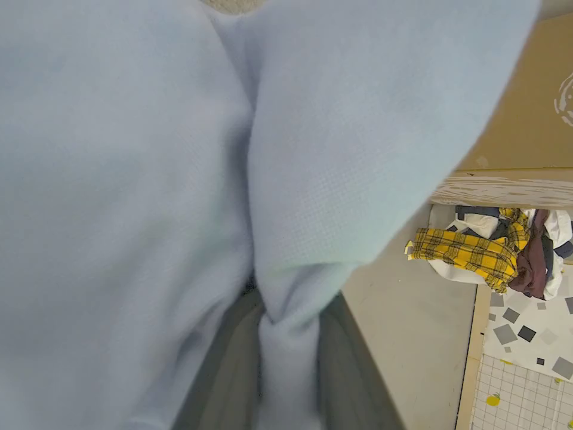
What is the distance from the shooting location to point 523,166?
44.7cm

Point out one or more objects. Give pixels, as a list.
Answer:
- garment (89, 149)

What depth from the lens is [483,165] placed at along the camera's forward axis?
1.602 ft

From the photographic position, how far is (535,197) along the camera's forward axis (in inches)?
25.58

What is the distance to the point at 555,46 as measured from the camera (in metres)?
0.428

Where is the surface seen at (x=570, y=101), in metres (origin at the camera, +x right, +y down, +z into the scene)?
(0.415, -0.165, 0.408)

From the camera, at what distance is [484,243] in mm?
910

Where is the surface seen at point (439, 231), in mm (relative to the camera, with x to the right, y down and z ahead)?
(498, 54, 957)

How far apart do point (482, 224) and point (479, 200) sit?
0.439 feet

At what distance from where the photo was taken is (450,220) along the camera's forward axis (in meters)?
0.976

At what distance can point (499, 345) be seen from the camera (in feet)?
5.711

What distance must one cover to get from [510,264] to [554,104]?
2.088ft

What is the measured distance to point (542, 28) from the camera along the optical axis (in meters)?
0.443
